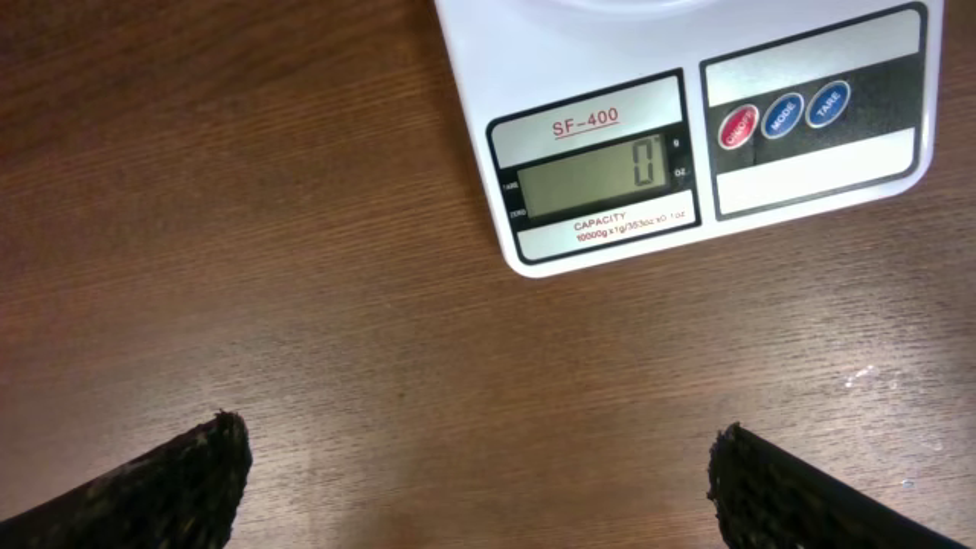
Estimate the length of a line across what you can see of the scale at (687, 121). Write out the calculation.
Actual size ≈ 15.7 cm
Edge pixels: (471, 138), (932, 138)
Size in pixels = 932 - 471 = 461 px
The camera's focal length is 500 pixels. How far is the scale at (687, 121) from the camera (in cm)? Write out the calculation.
Distance = focal length * actual size / size in pixels = 500 * 15.7 / 461 = 17.0 cm
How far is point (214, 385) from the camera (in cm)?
23.6
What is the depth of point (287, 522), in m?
0.255
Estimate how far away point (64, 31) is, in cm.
19.9
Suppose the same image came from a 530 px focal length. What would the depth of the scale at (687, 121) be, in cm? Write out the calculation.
Distance = focal length * actual size / size in pixels = 530 * 15.7 / 461 = 18.0 cm
